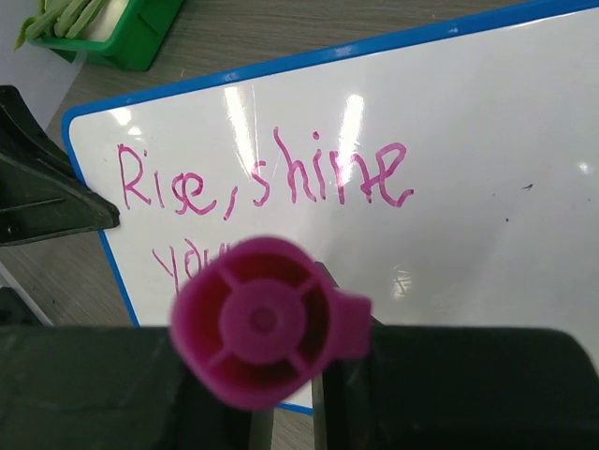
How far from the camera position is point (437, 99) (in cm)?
13.8

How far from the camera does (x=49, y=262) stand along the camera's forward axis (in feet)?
1.483

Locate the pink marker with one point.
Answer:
[268, 322]

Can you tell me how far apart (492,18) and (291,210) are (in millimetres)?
111

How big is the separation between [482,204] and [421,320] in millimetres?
62

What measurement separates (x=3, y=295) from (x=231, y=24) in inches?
17.22

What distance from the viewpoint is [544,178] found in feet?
0.438

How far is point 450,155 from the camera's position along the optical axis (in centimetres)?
14.3

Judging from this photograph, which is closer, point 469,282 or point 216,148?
point 469,282

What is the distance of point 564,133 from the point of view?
0.126m

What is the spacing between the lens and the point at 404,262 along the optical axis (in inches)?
6.56

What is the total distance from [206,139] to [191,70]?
0.987 ft

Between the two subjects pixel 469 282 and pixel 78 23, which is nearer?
pixel 469 282

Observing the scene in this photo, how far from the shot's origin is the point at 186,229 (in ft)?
0.713

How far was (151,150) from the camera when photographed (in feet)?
0.680

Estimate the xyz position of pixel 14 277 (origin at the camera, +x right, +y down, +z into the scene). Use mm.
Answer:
(-377, 69, 477)

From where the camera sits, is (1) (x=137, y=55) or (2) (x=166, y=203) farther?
(1) (x=137, y=55)

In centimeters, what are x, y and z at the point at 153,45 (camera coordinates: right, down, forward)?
(-19.1, -23.3, 47.3)
